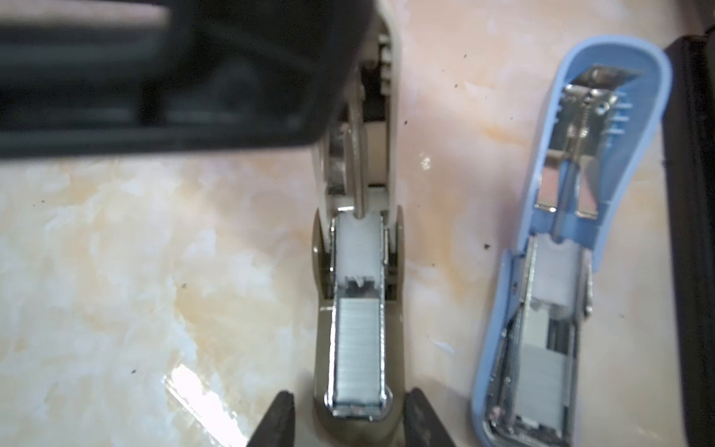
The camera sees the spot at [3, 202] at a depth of 13.6 cm.
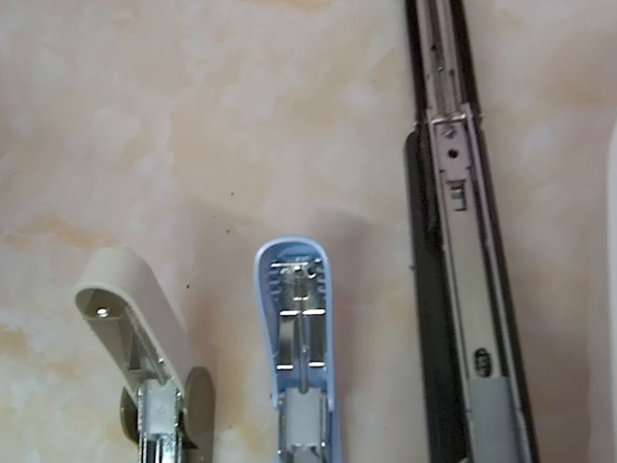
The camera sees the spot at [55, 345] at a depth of 23.3 cm.
